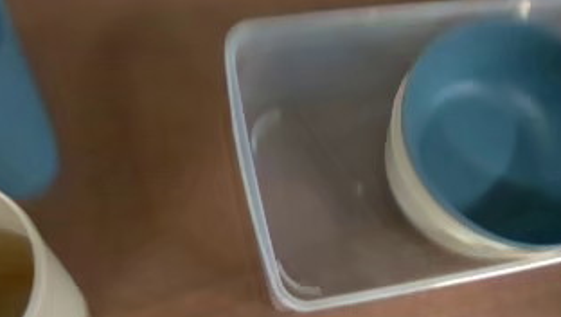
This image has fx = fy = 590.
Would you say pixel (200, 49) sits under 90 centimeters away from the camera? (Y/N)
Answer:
Y
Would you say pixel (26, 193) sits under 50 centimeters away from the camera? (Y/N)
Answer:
Y
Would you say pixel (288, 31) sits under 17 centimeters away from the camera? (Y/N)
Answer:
N
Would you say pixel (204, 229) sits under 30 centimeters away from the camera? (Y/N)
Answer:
N
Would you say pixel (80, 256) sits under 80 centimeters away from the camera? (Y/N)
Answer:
Y
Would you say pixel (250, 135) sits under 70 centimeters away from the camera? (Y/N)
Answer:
Y
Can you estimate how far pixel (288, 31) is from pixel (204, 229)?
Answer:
15.6 centimeters
